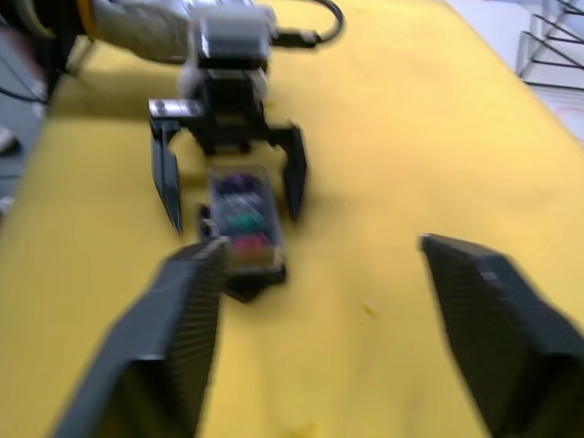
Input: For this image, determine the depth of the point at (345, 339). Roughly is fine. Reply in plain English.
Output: The point at (345, 339) sits about 202 millimeters away.
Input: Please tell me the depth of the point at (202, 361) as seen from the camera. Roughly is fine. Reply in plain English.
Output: The point at (202, 361) sits about 77 millimeters away.
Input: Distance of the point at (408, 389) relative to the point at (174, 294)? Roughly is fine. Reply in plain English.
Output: Just about 160 millimeters.
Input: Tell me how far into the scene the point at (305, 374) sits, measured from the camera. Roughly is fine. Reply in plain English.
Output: It's 188 millimeters away.
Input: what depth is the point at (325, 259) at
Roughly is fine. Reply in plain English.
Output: Around 234 millimeters.
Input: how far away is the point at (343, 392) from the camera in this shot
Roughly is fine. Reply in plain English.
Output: I'd say 184 millimeters.
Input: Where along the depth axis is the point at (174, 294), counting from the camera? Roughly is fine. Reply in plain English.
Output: Around 69 millimeters.
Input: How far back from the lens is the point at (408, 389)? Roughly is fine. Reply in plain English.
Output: About 187 millimeters from the camera.
